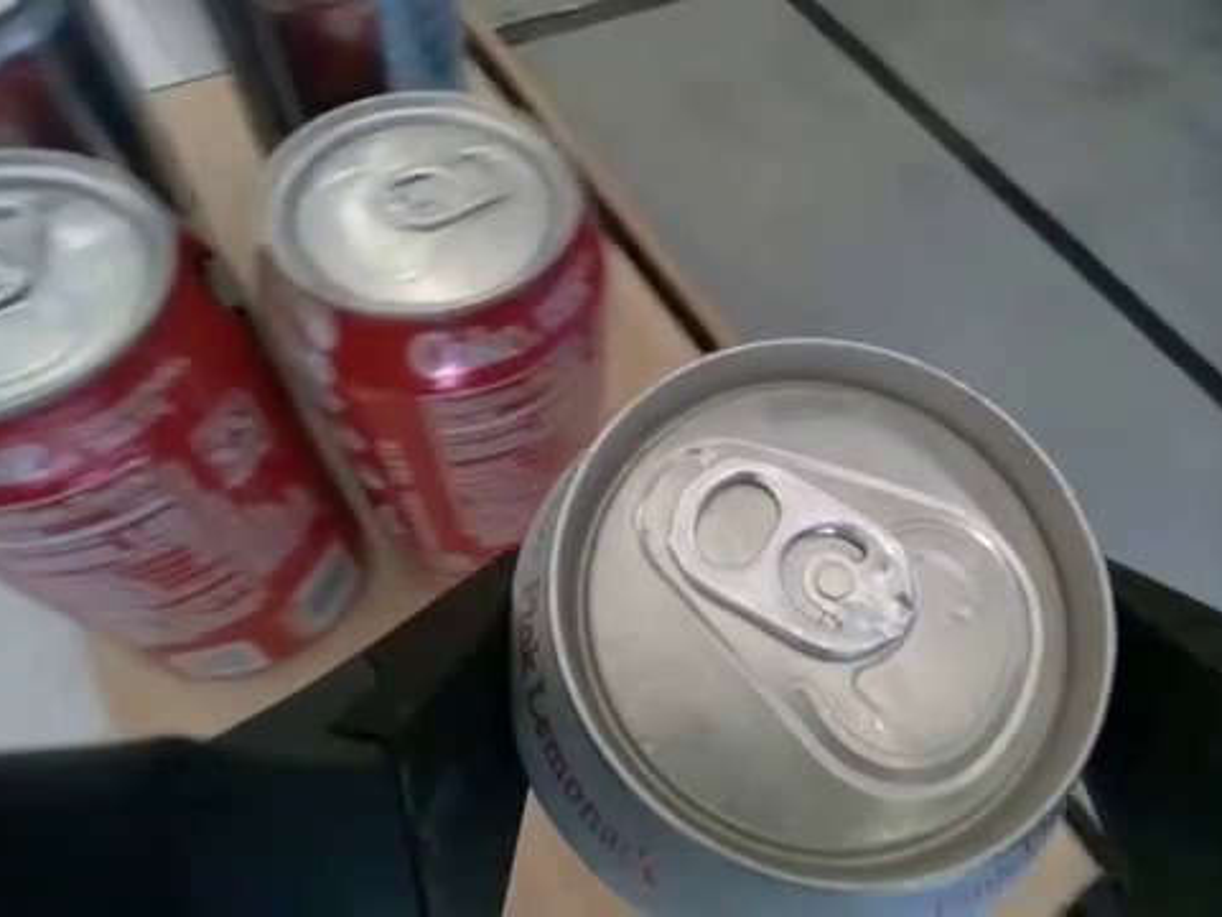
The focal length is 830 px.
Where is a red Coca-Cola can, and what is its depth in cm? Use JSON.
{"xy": [428, 220], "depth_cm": 14.1}
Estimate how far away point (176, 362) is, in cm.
13.0
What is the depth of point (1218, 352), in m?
1.528
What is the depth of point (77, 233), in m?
0.128
